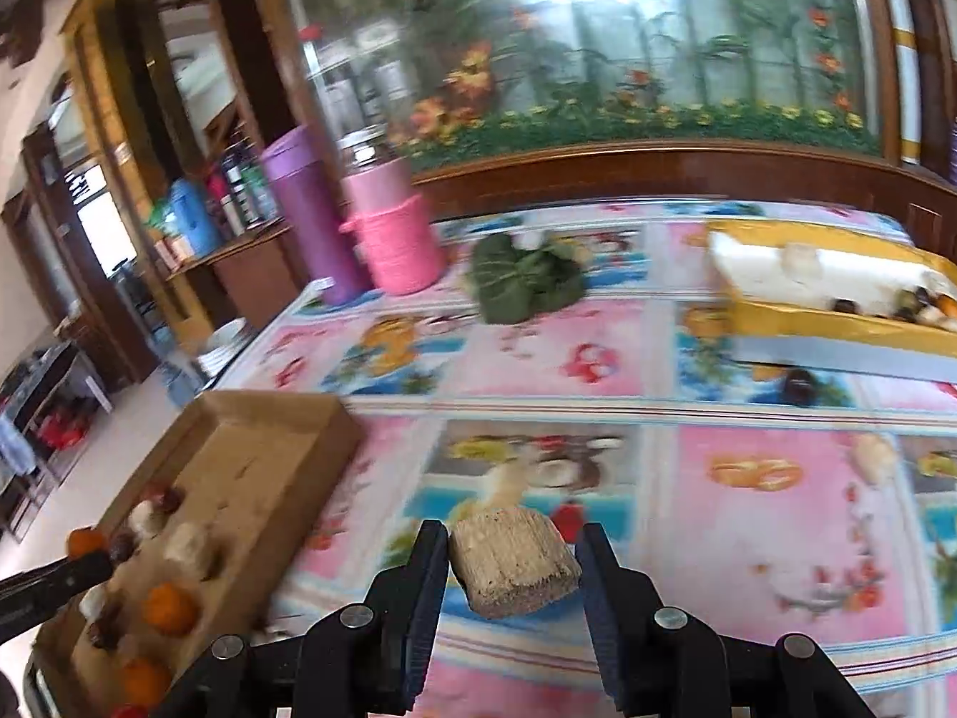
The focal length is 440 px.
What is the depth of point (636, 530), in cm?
20.0
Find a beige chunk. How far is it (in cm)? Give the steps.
Location: (512, 562)
Edge pixels: (460, 583), (560, 535)
Size in the image = √((560 - 460)² + (583 - 535)²) = 111 px
Actual size ≈ 3.0 cm
Distance = focal length × actual size / size in the image = 440 × 3.0 / 111 = 11.9 cm
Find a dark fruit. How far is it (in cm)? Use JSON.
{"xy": [798, 391], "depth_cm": 22.1}
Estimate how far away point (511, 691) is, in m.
0.156
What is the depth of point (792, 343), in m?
0.235
